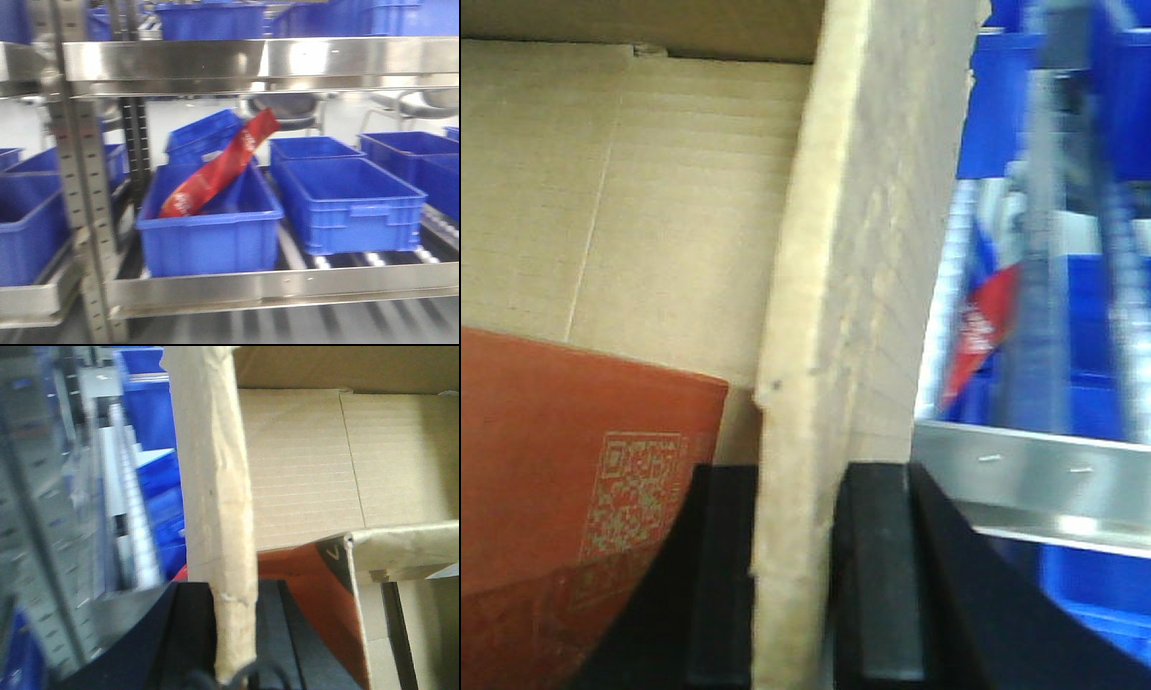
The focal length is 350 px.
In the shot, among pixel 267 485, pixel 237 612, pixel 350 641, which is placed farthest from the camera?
pixel 267 485

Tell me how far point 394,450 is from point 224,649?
0.319m

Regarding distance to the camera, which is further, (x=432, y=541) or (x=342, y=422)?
(x=342, y=422)

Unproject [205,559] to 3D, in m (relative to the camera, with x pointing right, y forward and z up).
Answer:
(-0.004, 0.100, -0.016)

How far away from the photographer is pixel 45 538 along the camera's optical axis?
1.479ft

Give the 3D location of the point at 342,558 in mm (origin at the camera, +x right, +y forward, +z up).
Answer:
(47, 138, -22)

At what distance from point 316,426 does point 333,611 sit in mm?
211

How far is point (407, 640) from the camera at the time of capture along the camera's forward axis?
301 millimetres

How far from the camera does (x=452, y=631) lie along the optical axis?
30.4 cm

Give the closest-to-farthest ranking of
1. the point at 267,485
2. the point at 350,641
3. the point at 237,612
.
the point at 237,612 < the point at 350,641 < the point at 267,485

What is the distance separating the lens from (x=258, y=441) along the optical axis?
1.018 ft

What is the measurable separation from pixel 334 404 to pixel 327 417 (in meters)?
0.015

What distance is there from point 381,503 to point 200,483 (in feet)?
0.880

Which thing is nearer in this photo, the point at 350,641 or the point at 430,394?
the point at 350,641

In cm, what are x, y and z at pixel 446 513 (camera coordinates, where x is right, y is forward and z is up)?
(21.6, 34.4, -1.0)

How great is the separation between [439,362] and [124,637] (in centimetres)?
33.3

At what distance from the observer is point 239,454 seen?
9.1 cm

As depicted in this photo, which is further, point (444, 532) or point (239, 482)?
point (444, 532)

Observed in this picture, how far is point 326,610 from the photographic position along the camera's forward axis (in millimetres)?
149

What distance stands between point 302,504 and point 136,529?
1.238 feet

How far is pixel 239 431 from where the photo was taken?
0.302ft

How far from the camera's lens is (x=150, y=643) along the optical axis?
76 millimetres

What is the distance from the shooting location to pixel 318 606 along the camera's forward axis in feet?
0.507
